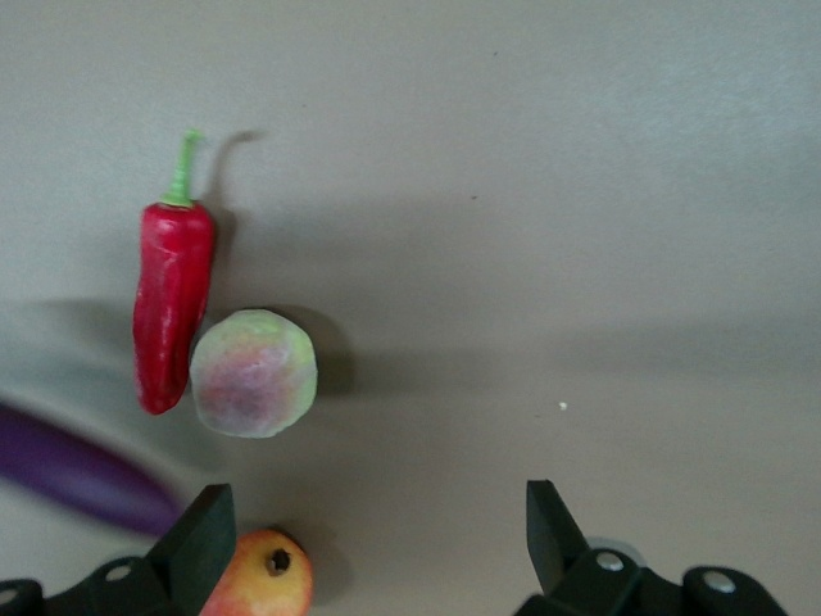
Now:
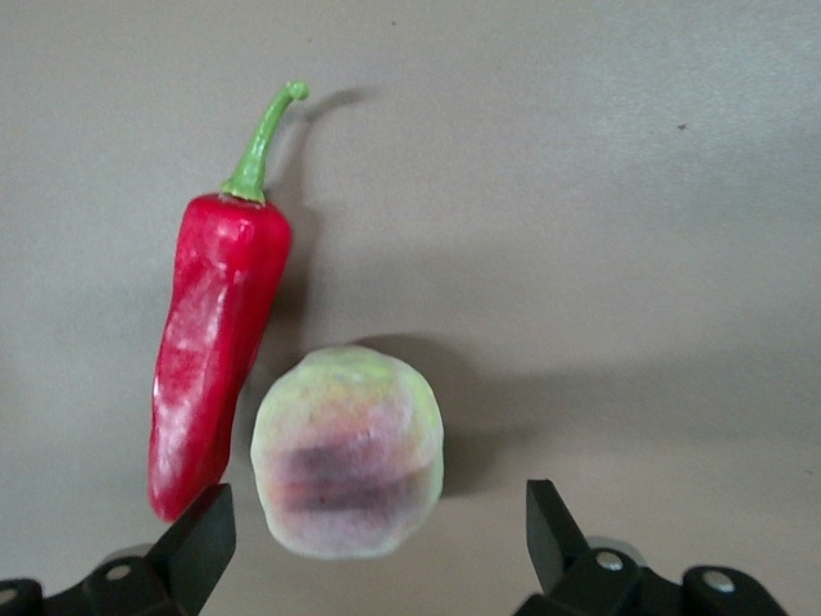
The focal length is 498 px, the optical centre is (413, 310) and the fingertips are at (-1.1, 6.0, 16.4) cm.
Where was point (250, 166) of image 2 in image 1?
[177, 184]
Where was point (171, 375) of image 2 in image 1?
[141, 320]
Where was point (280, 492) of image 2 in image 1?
[204, 393]
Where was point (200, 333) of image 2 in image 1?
[158, 294]
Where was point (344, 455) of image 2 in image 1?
[243, 375]
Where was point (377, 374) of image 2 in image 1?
[271, 329]
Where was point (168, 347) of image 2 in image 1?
[139, 302]
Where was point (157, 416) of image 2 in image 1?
[133, 345]
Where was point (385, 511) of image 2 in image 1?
[265, 409]
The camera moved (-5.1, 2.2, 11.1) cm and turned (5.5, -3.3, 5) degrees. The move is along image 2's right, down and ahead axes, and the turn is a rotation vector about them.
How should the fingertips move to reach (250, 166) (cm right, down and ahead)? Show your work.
Same point in image 1: (177, 184)
Lens distortion: small
With the camera's turn undone = (177, 184) rotated by (-5.5, 3.3, -5) degrees = (207, 255)
Disparity in y = 255 - 166 = 89 px
Pixels from centre = 255 - 310 = -55 px
Depth = (focal length · move down - pixels from centre · move ahead) / disparity = (498 · 2.2 - (-55) · 11.1) / 89 = (1095.6 - (-610.5)) / 89 = 1706.1 / 89 = 19.2 cm
Right of the camera = (x - centre x) · depth / focal length = (250 - 413) · 19.2 / 498 = -6.3 cm
Down from the camera = (y - centre y) · depth / focal length = (166 - 310) · 19.2 / 498 = -5.6 cm
Offset = (right, down, depth) - fingertips = (-6.3, -5.6, 19.2) - (-1.1, 6.0, 16.4) = (-5.2, -11.6, 2.8) cm
Between the fingers? no
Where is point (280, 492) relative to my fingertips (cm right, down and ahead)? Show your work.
Same point in image 1: (204, 393)
Lens distortion: small, but the point shifts too little to triangulate reliably
Estimated depth ≈ 16.2 cm
Right of the camera = (x - centre x) · depth / focal length = (280 - 413) · 16.2 / 498 = -4.3 cm
Down from the camera = (y - centre y) · depth / focal length = (492 - 310) · 16.2 / 498 = 5.9 cm
Offset = (right, down, depth) - fingertips = (-4.3, 5.9, 16.2) - (-1.1, 6.0, 16.4) = (-3.2, -0.1, -0.2) cm
Between the fingers? maybe
